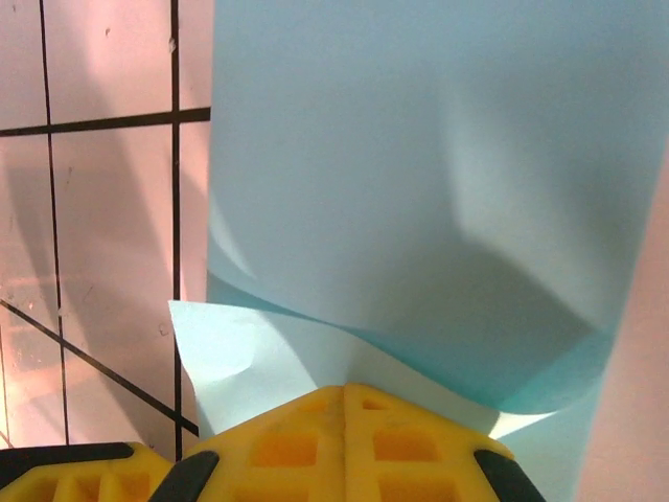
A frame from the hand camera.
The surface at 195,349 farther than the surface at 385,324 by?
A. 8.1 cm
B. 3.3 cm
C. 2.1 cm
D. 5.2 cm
B. 3.3 cm
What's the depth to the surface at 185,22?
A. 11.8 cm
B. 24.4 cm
A. 11.8 cm
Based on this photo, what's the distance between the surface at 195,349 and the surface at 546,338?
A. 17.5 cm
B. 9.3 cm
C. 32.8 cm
B. 9.3 cm
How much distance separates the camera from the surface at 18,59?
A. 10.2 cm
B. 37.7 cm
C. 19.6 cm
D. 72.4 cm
C. 19.6 cm
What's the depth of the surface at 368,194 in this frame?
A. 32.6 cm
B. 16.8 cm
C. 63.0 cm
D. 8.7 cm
D. 8.7 cm
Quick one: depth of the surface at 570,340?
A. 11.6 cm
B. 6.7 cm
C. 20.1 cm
B. 6.7 cm
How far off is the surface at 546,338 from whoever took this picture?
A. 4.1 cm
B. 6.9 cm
B. 6.9 cm
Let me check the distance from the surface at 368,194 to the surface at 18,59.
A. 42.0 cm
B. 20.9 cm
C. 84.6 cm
B. 20.9 cm
